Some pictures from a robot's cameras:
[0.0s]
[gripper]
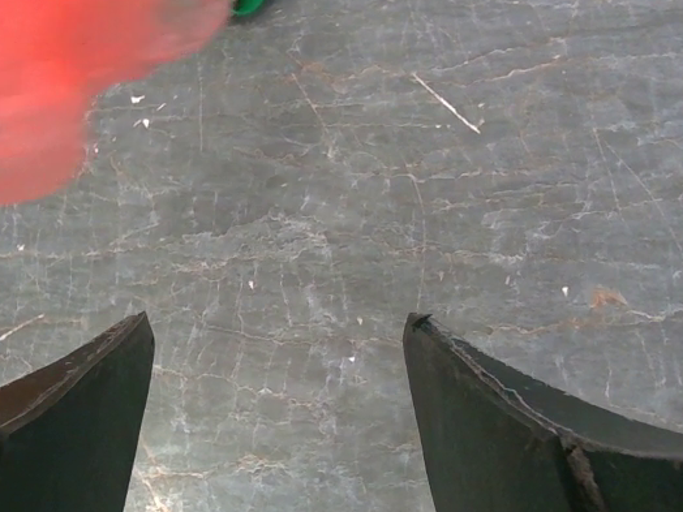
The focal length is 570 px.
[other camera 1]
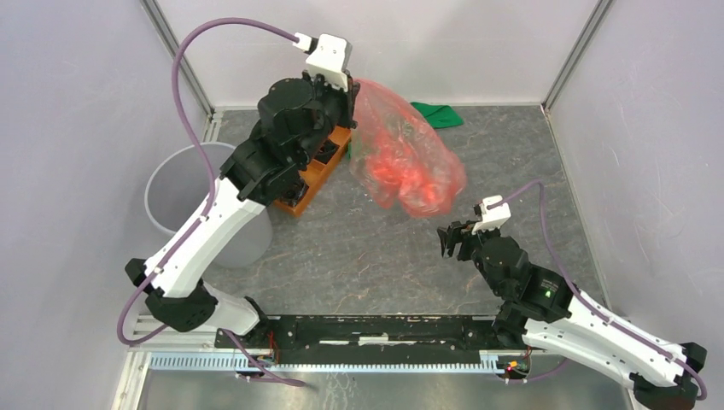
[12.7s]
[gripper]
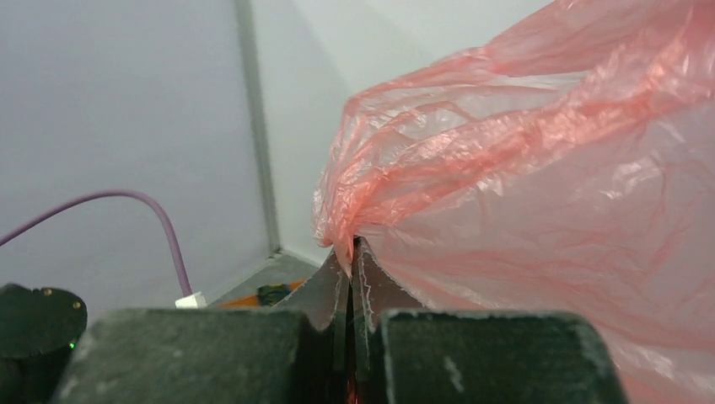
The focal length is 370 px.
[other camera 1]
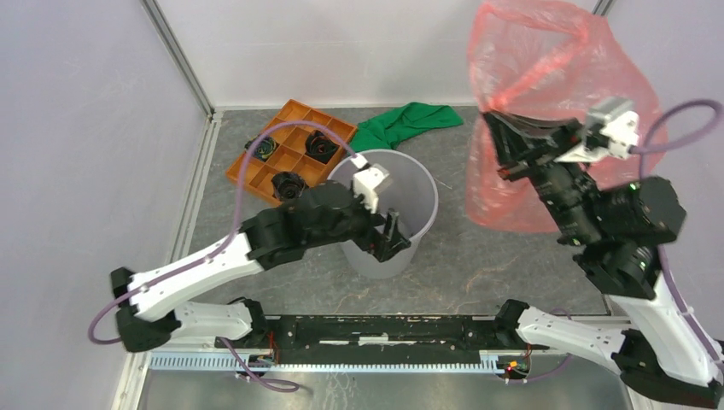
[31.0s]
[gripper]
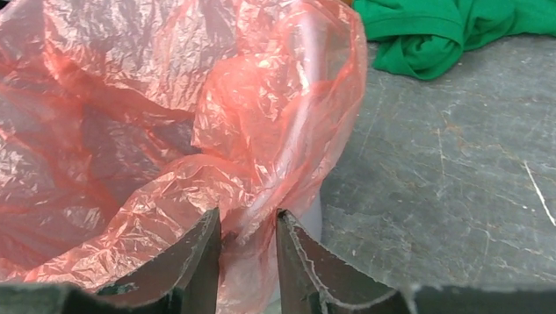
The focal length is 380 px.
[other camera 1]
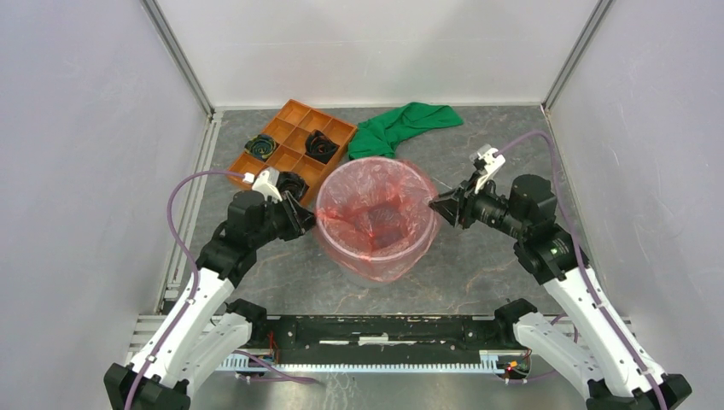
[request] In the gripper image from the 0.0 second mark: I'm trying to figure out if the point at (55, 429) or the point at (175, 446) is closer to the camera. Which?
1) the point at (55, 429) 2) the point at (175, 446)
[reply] 1
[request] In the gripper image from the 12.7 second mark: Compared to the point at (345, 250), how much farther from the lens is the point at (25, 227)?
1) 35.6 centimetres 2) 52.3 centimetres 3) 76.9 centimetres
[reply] 2
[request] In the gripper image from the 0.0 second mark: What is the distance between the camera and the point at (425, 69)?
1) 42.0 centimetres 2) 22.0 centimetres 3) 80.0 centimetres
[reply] 1
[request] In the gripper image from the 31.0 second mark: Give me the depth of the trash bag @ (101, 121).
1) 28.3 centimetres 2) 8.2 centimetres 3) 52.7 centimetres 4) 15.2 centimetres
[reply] 1
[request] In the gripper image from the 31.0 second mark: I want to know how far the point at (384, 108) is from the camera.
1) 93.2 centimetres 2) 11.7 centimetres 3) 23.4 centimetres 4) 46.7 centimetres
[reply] 4
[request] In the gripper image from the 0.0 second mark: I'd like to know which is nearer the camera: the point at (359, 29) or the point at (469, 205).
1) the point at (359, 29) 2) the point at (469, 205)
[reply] 2
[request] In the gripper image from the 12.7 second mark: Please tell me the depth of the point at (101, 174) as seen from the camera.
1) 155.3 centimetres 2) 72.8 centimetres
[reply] 2
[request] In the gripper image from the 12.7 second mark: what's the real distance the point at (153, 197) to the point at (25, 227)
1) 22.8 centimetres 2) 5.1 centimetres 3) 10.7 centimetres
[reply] 1
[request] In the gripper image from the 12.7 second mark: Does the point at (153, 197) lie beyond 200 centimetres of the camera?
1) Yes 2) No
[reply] 2
